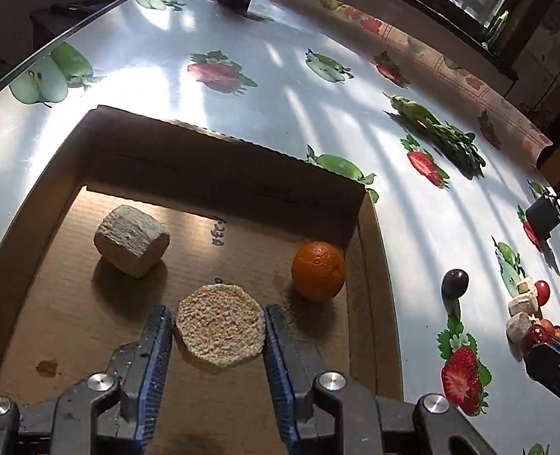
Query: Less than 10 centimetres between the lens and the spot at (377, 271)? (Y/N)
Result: N
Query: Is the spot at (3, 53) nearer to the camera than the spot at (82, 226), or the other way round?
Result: the spot at (82, 226)
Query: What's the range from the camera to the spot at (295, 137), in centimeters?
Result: 32 centimetres
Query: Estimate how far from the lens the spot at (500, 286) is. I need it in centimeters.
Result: 33 centimetres
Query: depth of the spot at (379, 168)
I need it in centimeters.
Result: 34 centimetres
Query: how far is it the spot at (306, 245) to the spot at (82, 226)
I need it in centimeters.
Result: 13 centimetres
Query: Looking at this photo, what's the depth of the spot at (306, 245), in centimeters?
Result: 21 centimetres
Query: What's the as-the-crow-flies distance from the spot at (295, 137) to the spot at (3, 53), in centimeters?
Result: 165 centimetres
